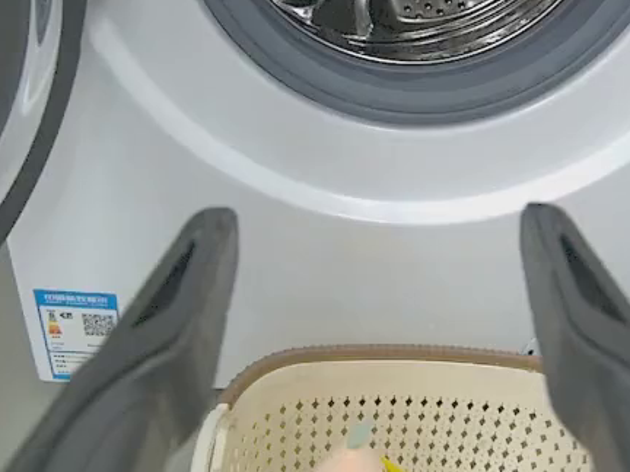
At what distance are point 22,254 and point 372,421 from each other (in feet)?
1.020

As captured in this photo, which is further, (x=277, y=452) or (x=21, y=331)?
(x=21, y=331)

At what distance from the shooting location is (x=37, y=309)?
24.86 inches

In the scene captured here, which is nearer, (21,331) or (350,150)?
(350,150)

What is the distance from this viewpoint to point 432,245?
22.47 inches

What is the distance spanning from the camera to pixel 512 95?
0.510 m

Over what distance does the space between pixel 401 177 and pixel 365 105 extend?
0.216 feet

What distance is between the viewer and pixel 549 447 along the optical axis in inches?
22.73

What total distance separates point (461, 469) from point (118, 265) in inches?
13.19

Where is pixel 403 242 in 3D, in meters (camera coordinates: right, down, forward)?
(0.070, 0.006, 0.570)

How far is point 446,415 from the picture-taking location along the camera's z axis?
1.944ft

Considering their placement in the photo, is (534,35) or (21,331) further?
(21,331)

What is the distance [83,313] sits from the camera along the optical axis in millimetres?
634

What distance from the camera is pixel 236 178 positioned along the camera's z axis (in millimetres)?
545

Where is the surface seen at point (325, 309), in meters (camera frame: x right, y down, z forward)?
(0.009, 0.063, 0.617)

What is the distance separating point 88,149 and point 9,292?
354 millimetres

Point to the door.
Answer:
(10, 162)

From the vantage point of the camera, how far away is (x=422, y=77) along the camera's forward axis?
1.724 feet
